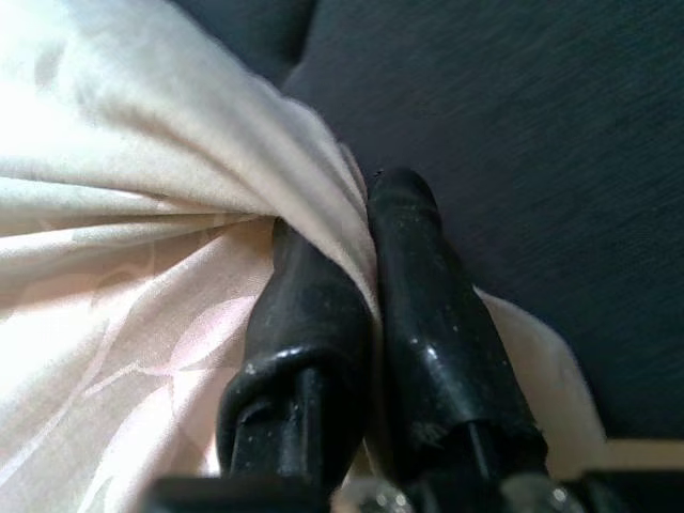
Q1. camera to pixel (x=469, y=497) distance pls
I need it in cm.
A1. About 5.4 centimetres

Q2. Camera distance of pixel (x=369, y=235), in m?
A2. About 0.069 metres

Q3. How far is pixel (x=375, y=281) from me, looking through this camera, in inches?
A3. About 2.5 inches

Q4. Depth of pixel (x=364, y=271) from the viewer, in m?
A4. About 0.062 metres

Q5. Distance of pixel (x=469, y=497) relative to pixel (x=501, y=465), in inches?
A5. About 0.7 inches

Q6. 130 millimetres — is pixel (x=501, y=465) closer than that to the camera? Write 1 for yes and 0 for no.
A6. 1

